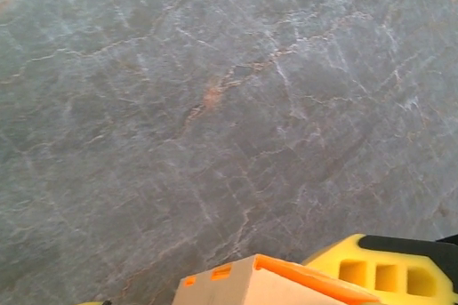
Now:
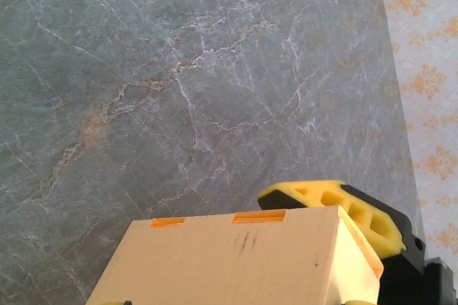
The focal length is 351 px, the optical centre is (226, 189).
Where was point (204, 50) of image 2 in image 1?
[298, 39]
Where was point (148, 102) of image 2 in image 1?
[251, 78]
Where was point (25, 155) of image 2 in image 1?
[168, 110]
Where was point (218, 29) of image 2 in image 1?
[310, 22]
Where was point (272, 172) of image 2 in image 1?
[368, 142]
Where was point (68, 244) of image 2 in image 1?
[194, 173]
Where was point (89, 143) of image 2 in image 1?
[208, 105]
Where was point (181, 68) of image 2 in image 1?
[278, 53]
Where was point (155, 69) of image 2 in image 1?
[257, 54]
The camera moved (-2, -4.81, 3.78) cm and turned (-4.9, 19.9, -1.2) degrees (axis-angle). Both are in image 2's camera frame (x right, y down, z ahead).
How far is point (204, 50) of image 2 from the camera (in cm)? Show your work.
Match in image 1: (298, 39)
Lens distortion: small
Corrected for the turn = (298, 39) rotated by (4.9, -19.9, 1.2) degrees = (179, 4)
Disparity in y = 4 - 50 = -46 px
Pixels from centre = 4 - 189 = -185 px
Depth = (focal length * move down - pixels from centre * move ahead) / disparity = (351 * (-4.81) - (-185) * 3.78) / (-46) = (-1688.31 - (-699.3)) / (-46) = -989.01 / (-46) = 21.5 cm
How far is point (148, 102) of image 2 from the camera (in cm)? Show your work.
Match in image 1: (251, 78)
Lens distortion: small
Corrected for the turn = (251, 78) rotated by (4.9, -19.9, 1.2) degrees = (128, 38)
Disparity in y = 38 - 102 = -64 px
Pixels from centre = 38 - 189 = -151 px
Depth = (focal length * move down - pixels from centre * move ahead) / disparity = (351 * (-4.81) - (-151) * 3.78) / (-64) = (-1688.31 - (-570.78)) / (-64) = -1117.53 / (-64) = 17.5 cm
